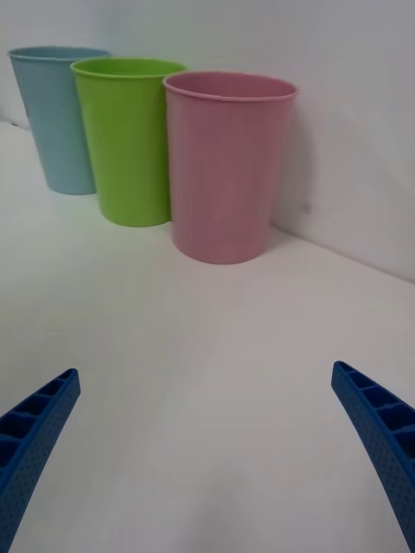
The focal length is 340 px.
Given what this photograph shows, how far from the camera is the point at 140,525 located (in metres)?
0.242

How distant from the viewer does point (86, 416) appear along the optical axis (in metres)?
0.304

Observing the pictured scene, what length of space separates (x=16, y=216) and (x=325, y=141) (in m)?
0.502

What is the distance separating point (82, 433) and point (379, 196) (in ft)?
1.497

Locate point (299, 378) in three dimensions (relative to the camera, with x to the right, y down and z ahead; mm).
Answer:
(98, 101, 348)

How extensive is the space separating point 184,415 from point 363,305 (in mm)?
274

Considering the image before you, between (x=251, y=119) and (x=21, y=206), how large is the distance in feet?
1.448

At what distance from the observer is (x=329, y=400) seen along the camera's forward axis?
329mm

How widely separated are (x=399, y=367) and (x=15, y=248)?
1.726ft

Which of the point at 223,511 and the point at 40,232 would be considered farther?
the point at 40,232

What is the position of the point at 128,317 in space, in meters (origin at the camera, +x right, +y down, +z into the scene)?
(-0.089, 0.045, 0.401)

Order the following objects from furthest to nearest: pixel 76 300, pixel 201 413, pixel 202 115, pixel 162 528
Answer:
pixel 76 300 → pixel 202 115 → pixel 201 413 → pixel 162 528

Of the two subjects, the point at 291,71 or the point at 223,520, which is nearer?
the point at 223,520

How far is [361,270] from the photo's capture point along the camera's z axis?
1.645ft

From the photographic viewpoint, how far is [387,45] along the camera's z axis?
38.0 centimetres

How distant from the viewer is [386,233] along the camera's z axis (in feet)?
1.567

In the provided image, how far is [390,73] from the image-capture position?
390 millimetres

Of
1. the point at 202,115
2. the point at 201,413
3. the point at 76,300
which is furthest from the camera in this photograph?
the point at 76,300

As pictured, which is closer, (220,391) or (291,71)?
(220,391)

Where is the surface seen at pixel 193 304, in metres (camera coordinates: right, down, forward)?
(-0.013, 0.032, 0.424)

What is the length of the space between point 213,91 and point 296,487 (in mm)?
488

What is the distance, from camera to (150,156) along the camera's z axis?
495 mm

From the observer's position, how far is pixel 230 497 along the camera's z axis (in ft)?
0.852
